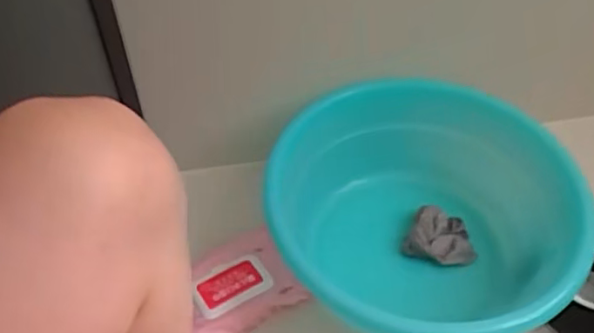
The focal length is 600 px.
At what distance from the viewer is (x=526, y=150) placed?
75.4cm

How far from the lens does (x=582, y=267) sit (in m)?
0.639

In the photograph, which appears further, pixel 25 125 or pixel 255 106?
pixel 255 106

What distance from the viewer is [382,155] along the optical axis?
0.850m

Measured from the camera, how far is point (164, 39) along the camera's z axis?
2.700 feet

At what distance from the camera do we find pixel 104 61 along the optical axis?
57.5 cm

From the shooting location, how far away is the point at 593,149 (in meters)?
0.980

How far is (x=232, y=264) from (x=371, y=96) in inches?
11.16

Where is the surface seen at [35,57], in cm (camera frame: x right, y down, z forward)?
(-25.4, -10.6, 58.2)

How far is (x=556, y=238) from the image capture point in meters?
0.705

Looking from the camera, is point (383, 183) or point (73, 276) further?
point (383, 183)

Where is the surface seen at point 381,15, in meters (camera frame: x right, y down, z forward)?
(0.108, -0.193, 0.763)

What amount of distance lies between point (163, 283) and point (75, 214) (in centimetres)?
8.1

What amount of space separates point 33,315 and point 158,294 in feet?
0.229

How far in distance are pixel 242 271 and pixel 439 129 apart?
1.065 feet

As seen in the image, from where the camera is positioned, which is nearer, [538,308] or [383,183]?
[538,308]

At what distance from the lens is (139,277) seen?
0.329 m

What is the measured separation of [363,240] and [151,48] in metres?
0.401

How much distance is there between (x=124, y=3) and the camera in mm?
733

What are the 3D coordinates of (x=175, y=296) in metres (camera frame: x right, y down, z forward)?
(-0.073, 0.079, 0.361)

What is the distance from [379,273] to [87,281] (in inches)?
20.75

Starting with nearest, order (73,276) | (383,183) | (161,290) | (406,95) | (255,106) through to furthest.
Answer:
1. (73,276)
2. (161,290)
3. (406,95)
4. (383,183)
5. (255,106)

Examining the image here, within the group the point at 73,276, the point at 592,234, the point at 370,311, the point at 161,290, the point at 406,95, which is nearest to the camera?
the point at 73,276
